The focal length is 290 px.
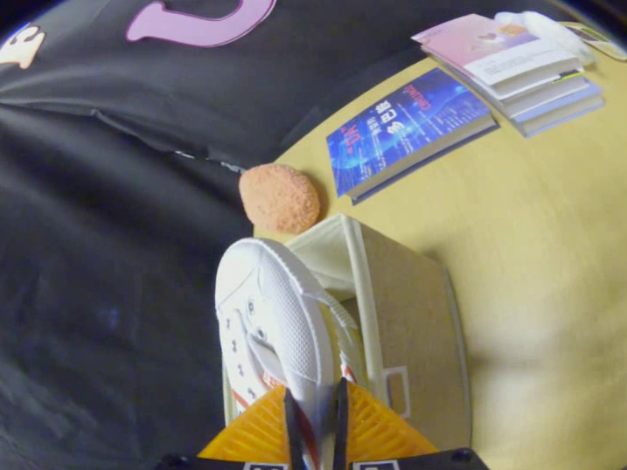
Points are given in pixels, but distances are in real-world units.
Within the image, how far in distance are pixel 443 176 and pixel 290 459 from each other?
0.37 m

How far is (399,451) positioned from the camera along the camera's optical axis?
66mm

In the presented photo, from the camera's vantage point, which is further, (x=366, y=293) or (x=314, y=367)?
(x=366, y=293)

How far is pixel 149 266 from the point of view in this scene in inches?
24.25

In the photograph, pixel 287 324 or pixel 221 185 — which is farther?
pixel 221 185

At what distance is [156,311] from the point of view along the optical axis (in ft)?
1.90

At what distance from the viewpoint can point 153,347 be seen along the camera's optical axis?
531 millimetres

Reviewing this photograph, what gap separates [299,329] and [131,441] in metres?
0.65

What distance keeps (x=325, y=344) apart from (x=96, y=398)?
62.6 cm

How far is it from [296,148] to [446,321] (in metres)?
0.59

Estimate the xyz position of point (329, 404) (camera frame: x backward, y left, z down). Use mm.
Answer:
(-107, -7, 86)

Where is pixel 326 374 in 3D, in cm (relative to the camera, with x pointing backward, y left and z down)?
(-11.3, -0.6, 7.0)

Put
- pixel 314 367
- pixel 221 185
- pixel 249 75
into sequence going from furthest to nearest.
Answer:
1. pixel 221 185
2. pixel 249 75
3. pixel 314 367

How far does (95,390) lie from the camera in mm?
386

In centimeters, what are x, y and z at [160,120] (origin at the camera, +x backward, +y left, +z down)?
(-67.5, 42.9, -39.6)

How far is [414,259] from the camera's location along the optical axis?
0.24 meters

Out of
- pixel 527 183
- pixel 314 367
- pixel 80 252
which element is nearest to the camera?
pixel 314 367

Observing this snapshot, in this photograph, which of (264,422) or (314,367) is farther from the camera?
(314,367)

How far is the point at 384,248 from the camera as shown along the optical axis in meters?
0.20

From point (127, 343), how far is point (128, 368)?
6.4 cm

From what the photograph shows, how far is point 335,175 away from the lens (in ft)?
1.51

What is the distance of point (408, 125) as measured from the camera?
1.223 ft

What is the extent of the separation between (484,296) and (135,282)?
2.234 feet
